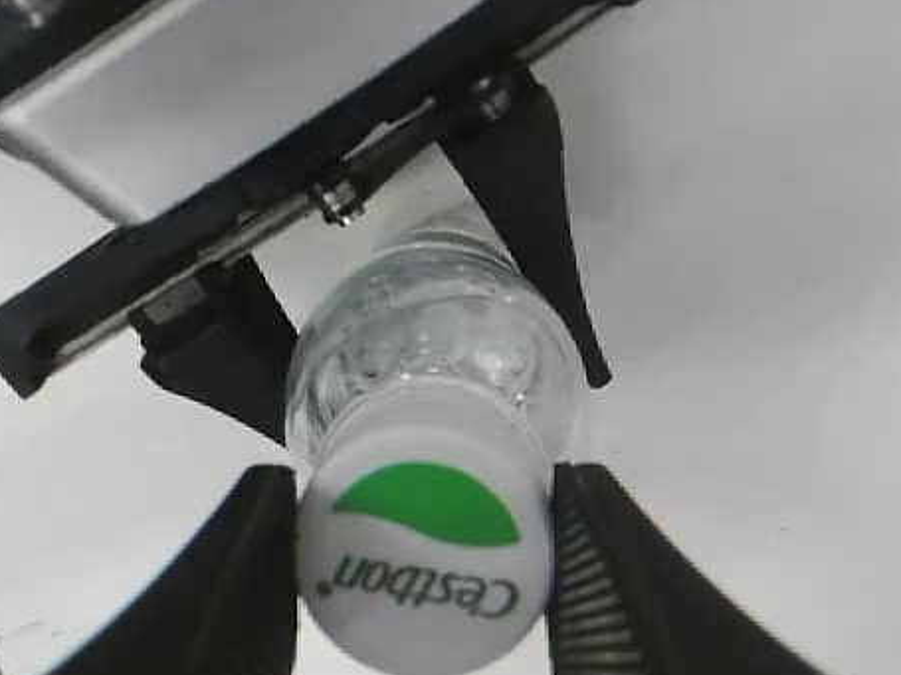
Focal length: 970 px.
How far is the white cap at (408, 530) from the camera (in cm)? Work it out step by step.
Physical span ≈ 2.9 cm
Opposite edges: (300, 530), (549, 530)
Span in the image = 549 - 300 = 249 px
Distance = focal length · physical span / span in the image = 970 · 2.9 / 249 = 11.3 cm
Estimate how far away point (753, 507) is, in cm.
29.7
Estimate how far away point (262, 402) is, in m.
0.21
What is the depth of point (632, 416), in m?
0.29
